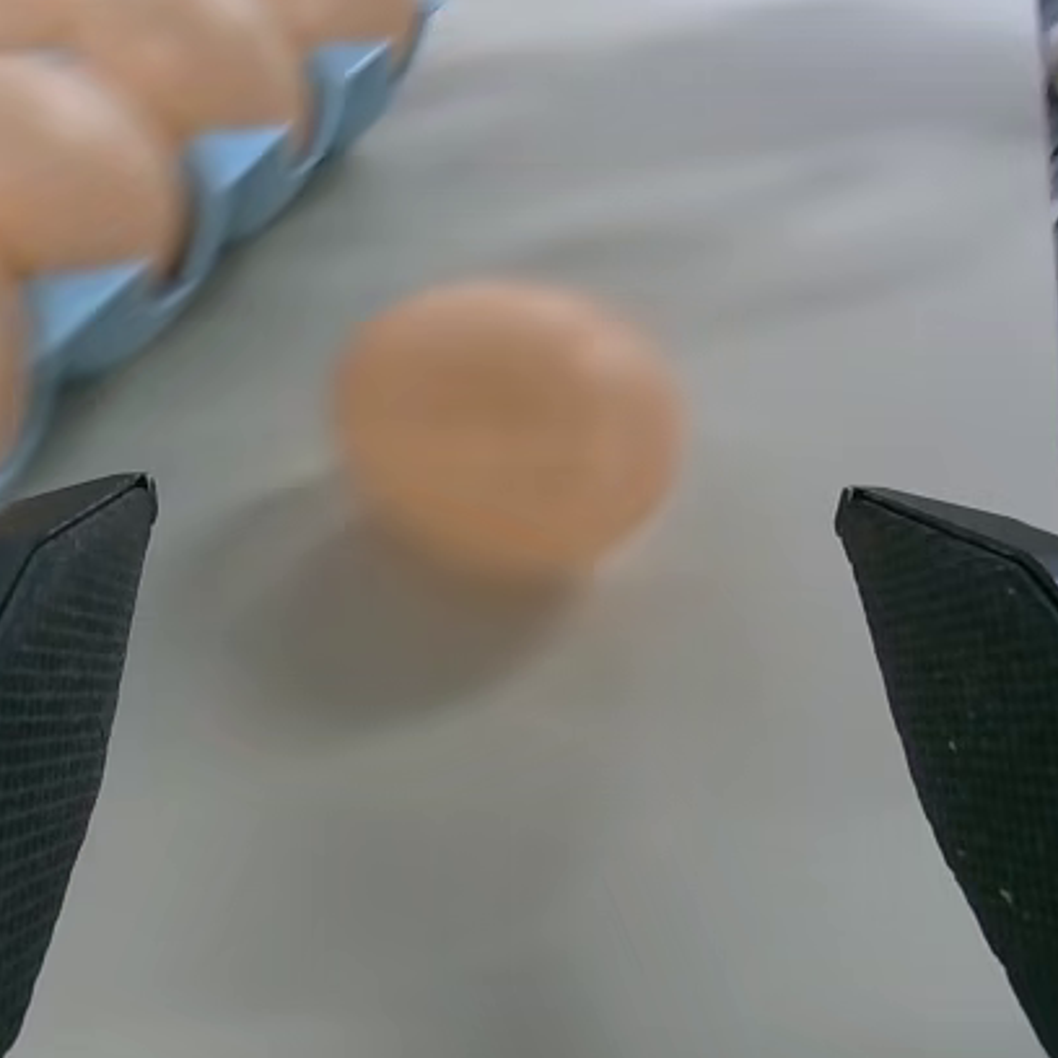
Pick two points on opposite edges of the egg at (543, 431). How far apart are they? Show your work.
Actual size ≈ 4.9 cm
Edge pixels: (335, 431), (680, 431)
Size in pixels = 680 - 335 = 345 px
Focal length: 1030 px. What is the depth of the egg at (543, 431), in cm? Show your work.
Depth = focal length * actual size / size in pixels = 1030 * 4.9 / 345 = 14.6 cm
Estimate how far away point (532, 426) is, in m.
0.13
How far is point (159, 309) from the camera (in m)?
0.18
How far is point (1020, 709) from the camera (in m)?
0.07
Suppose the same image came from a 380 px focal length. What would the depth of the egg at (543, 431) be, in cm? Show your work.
Depth = focal length * actual size / size in pixels = 380 * 4.9 / 345 = 5.4 cm
